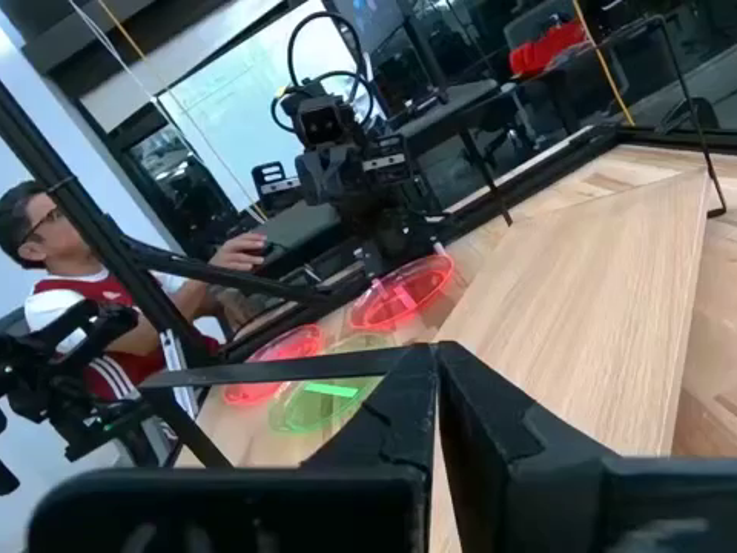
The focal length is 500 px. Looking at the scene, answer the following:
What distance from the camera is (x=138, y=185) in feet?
11.544

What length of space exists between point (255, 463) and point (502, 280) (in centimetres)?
29.9

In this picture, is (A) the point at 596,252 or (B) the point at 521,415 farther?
(A) the point at 596,252

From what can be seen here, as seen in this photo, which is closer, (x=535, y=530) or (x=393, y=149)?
(x=535, y=530)

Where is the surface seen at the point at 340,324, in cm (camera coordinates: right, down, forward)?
(-3.9, 6.8, 69.7)

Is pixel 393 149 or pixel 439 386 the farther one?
pixel 393 149

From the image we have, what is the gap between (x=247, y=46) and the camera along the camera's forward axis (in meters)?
3.283

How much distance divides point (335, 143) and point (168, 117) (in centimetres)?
323.9

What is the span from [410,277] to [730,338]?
1.415 ft

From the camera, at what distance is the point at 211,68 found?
3.303m

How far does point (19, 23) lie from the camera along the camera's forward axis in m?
3.095

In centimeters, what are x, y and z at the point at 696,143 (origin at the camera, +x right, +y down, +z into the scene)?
(37.9, -15.4, 55.4)

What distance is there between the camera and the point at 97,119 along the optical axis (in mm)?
3360

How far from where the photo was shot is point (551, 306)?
0.369m

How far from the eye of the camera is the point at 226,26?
3.274m

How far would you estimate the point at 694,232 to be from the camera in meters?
0.355

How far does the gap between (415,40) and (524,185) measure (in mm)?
780
